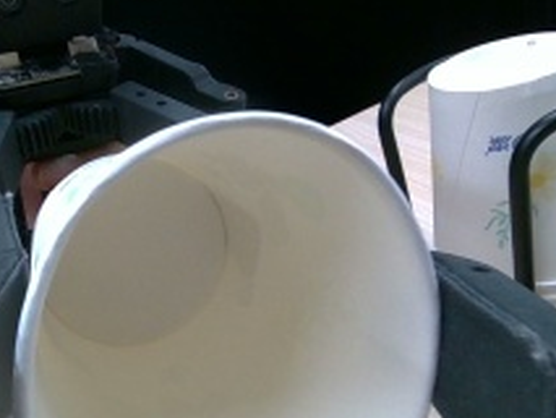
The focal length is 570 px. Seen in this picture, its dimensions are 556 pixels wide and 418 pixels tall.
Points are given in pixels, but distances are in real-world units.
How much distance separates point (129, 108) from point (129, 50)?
0.097ft

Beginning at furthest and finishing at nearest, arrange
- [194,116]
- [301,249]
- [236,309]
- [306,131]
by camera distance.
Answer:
1. [194,116]
2. [236,309]
3. [301,249]
4. [306,131]

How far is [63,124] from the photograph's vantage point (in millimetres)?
193

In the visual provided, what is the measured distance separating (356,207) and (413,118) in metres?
0.481

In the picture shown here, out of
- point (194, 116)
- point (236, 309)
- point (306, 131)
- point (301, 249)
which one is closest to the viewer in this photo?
point (306, 131)

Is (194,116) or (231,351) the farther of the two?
(194,116)

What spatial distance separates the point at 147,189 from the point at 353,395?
0.065 metres

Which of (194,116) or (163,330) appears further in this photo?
(194,116)

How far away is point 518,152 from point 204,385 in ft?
0.443

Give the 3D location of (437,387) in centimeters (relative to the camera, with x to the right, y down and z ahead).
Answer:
(2.5, 2.8, 9.4)

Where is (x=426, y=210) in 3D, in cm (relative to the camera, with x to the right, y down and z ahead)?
(10.0, 0.2, 41.7)

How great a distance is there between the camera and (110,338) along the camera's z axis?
0.137 meters

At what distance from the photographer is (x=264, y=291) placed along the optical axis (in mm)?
127

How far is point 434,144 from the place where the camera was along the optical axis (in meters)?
0.241

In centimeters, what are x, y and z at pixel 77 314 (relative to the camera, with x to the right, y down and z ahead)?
(-4.9, 2.6, 13.3)

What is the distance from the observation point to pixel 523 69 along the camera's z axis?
0.220 m

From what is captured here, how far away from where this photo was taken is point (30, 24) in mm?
192

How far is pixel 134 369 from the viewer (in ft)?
0.409

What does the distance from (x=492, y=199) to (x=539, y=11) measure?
1001 millimetres

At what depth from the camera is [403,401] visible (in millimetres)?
93

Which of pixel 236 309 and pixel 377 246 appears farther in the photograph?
pixel 236 309

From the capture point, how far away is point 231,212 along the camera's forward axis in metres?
0.135
